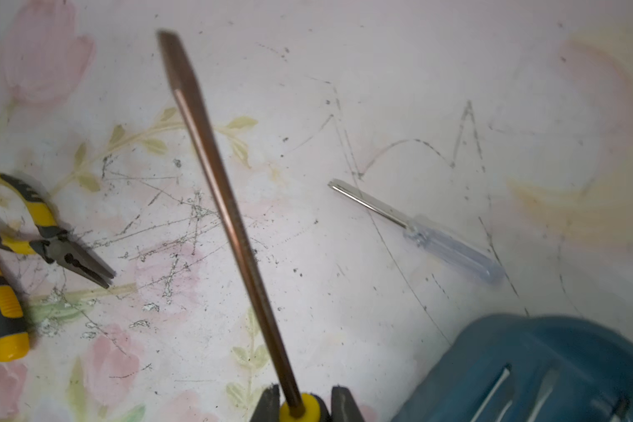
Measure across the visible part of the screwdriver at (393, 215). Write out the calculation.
Real size ≈ 15.0 cm
Endpoints: (333, 179), (500, 279)
Size in the image = sqrt((500 - 333)^2 + (279 - 179)^2) = 195 px
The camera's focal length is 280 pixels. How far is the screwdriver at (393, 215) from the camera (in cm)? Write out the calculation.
Distance = focal length * real size / size in the image = 280 * 15.0 / 195 = 21.5 cm
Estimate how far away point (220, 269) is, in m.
0.251
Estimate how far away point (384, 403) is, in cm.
22.7
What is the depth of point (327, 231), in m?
0.237
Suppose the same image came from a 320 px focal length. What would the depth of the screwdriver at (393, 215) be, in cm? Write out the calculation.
Distance = focal length * real size / size in the image = 320 * 15.0 / 195 = 24.6 cm
